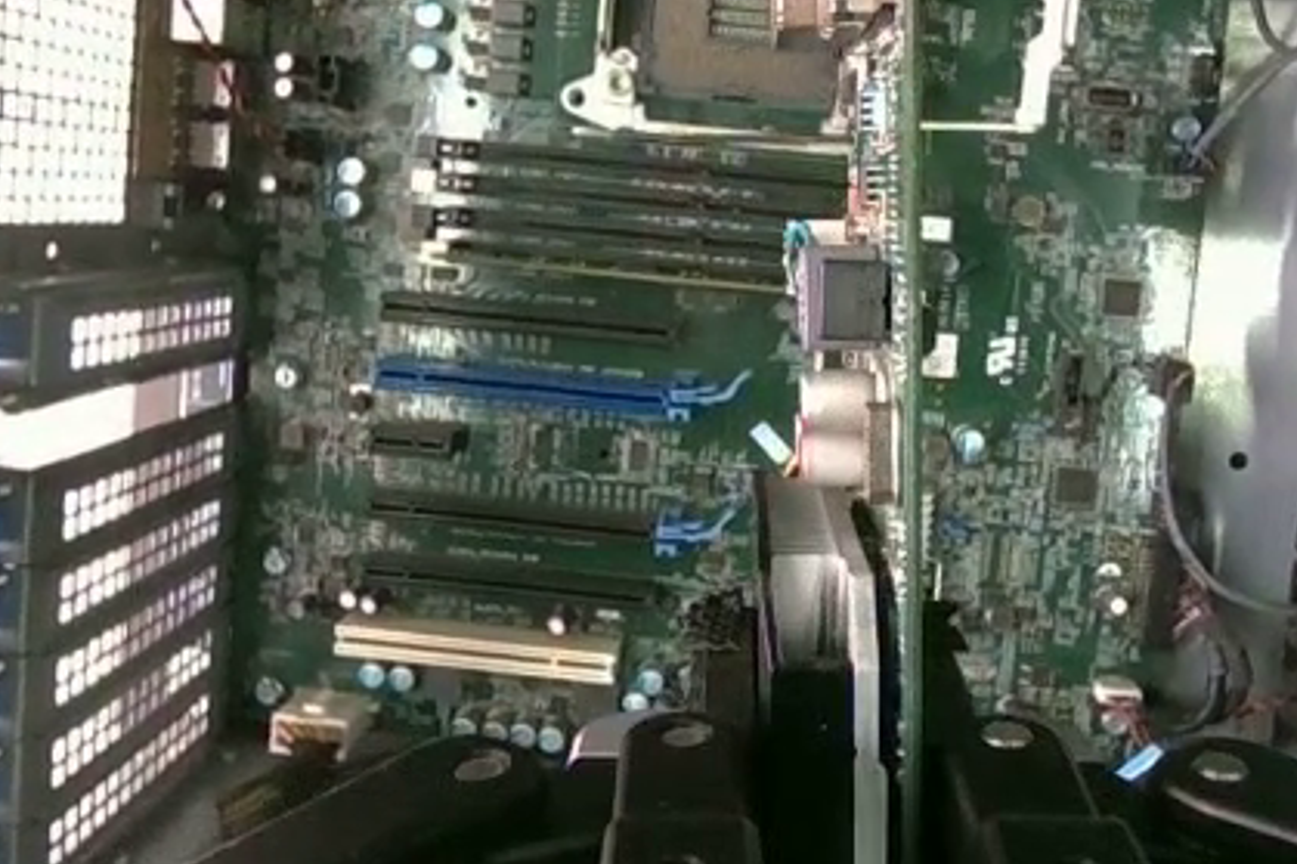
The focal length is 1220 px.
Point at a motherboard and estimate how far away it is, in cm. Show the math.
Position in the image: (623, 233)
Edges: (246, 197), (1190, 274)
Size in pixels = sqrt((1190 - 246)^2 + (274 - 197)^2) = 947 px
Actual size ≈ 28.7 cm
Depth = focal length * actual size / size in pixels = 1220 * 28.7 / 947 = 37.0 cm
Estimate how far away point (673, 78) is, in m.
0.363
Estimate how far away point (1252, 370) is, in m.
0.381
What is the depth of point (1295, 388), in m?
0.381
